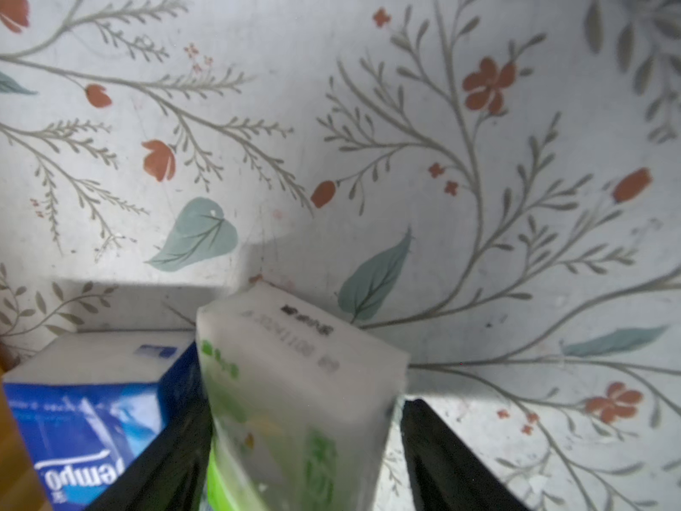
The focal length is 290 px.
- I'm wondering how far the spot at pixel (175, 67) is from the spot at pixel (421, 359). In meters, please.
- 0.119 metres
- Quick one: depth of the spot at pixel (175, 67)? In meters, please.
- 0.078 metres
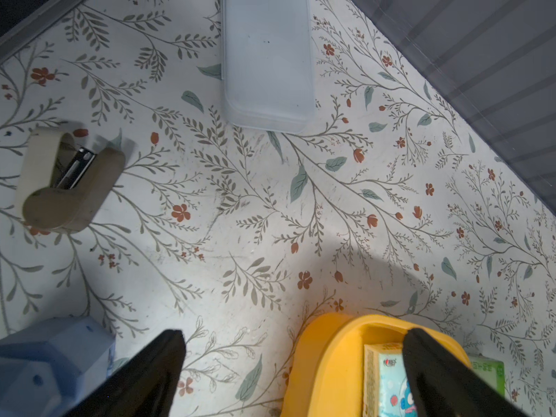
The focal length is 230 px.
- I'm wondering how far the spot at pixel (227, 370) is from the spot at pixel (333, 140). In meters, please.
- 0.231 metres
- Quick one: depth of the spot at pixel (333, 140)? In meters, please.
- 0.260 metres
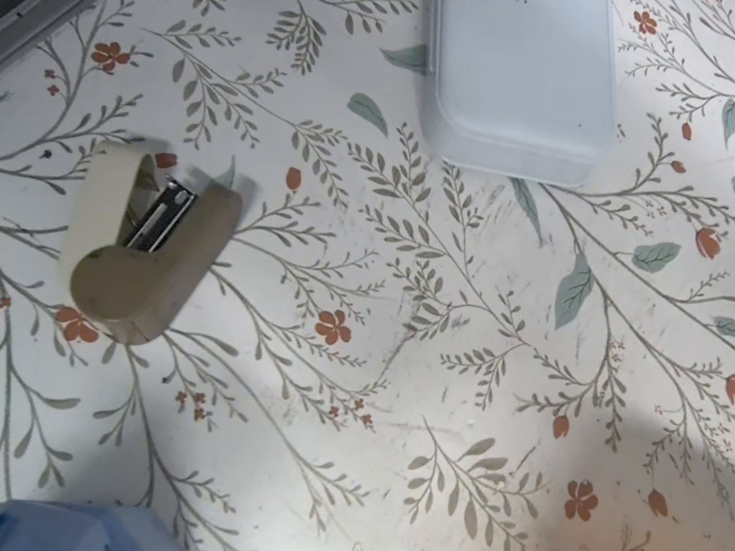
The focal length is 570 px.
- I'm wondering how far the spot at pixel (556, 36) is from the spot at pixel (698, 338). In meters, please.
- 0.150 metres
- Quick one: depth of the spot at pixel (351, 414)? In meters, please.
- 0.226 metres
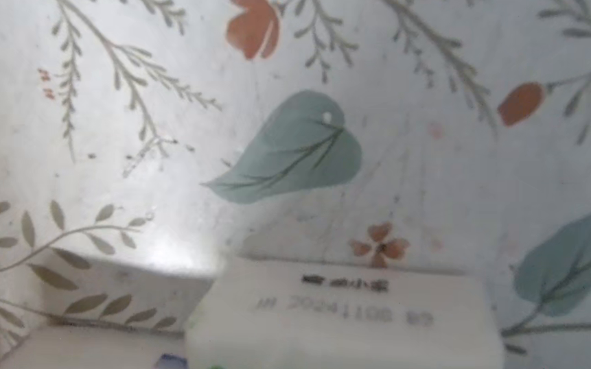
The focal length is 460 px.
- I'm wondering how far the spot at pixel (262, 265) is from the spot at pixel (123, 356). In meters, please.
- 0.039 metres
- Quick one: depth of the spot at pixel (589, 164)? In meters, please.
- 0.088 metres
